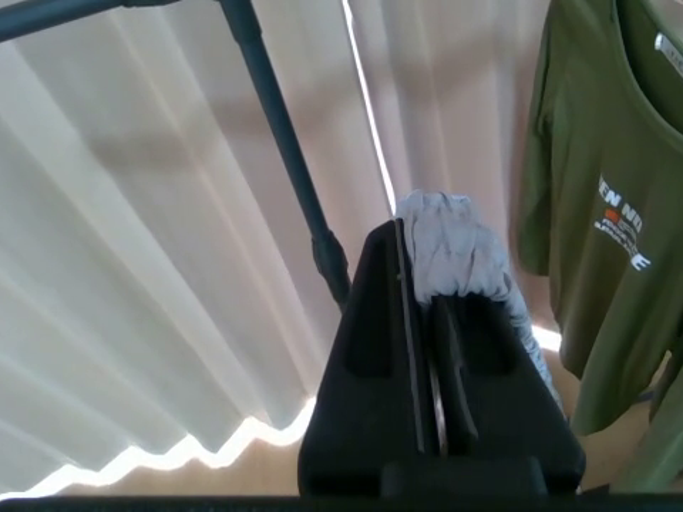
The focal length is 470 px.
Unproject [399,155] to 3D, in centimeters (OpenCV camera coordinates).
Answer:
(8.3, -14.3, 65.1)

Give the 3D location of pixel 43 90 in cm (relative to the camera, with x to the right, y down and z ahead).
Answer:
(-33.9, -19.0, 55.2)

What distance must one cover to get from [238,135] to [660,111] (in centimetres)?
47.4

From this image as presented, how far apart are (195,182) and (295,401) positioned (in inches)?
24.41

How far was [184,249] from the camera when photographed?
73.7 centimetres

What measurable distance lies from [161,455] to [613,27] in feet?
4.18

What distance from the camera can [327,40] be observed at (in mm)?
541

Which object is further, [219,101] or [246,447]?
[246,447]

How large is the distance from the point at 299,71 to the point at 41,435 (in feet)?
3.27

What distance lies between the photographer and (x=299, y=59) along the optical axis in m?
0.55

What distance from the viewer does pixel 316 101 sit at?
591mm

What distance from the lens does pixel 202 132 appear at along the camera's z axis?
1.988 ft

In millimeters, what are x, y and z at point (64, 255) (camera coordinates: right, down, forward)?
(-410, -1, 718)

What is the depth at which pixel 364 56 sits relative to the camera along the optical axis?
0.56m

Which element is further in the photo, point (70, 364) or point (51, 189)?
point (70, 364)

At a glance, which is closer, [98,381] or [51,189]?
[51,189]

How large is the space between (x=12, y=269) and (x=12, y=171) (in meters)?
0.18

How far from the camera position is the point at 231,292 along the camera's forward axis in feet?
2.67

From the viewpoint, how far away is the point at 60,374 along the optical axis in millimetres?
912

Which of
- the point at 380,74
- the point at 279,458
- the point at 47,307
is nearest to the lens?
the point at 380,74

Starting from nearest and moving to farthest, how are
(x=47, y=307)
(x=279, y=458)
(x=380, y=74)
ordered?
(x=380, y=74), (x=47, y=307), (x=279, y=458)

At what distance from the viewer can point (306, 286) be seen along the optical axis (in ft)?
2.68

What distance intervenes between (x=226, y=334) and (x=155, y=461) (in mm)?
548
